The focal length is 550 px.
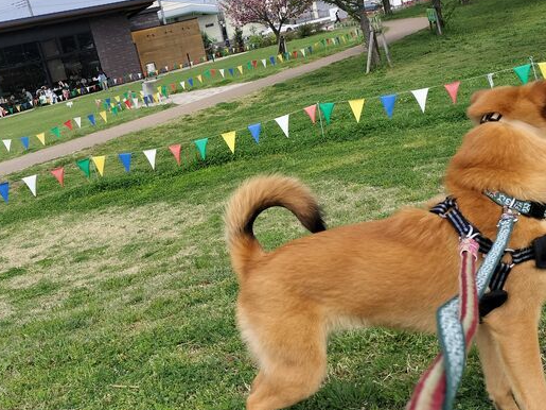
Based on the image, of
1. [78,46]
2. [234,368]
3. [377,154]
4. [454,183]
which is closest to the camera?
[454,183]

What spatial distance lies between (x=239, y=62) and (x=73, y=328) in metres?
38.3

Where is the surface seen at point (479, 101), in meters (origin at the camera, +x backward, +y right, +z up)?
(-2.70, 0.99, 0.50)

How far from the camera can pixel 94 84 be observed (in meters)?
46.1

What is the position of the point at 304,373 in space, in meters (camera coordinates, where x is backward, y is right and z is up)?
(-2.49, 0.14, -0.75)

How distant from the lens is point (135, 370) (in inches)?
148

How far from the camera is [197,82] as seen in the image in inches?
1243

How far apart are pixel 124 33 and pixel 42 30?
711cm

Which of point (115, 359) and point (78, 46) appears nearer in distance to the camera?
point (115, 359)

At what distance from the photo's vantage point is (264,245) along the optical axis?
5742 mm

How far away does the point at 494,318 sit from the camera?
237 cm

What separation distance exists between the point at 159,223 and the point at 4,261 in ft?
7.75

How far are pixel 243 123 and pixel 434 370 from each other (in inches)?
523

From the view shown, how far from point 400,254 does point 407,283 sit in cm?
13

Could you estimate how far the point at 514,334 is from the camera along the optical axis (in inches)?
93.8

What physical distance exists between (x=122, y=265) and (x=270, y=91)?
14.3 metres

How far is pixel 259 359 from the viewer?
260 centimetres

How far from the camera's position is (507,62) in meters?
14.1

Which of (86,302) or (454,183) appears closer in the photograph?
(454,183)

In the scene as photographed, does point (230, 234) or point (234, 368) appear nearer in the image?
point (230, 234)

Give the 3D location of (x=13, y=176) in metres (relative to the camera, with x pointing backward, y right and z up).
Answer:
(-13.24, -6.55, 0.70)

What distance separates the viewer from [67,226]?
898 centimetres

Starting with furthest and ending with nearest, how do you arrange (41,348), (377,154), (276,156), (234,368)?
(276,156) → (377,154) → (41,348) → (234,368)
